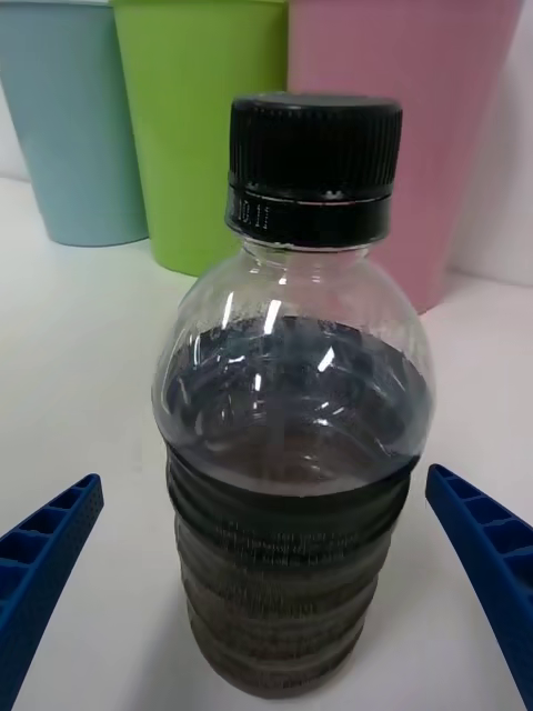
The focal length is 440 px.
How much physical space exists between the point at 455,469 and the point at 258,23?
346mm

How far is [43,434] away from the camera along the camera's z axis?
0.856 feet

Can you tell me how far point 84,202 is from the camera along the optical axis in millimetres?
478

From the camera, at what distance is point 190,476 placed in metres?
0.095

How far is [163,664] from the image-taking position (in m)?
0.164

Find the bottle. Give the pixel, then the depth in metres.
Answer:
(293, 446), 0.088 metres

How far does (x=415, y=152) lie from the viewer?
0.299 meters

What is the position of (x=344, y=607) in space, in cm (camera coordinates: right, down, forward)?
(2.3, 7.0, 12.2)

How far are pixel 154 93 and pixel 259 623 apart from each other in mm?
389

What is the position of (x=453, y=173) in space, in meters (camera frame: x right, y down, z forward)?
(0.140, -0.135, 0.316)

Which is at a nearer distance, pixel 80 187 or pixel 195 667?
pixel 195 667

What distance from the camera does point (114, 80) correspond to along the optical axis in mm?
419

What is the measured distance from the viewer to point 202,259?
17.16 inches

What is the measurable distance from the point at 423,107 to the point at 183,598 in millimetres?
316

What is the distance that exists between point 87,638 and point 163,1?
1.311 feet

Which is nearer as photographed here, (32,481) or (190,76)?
(32,481)

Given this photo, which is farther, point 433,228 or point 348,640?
point 433,228

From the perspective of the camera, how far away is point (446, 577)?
0.635 feet
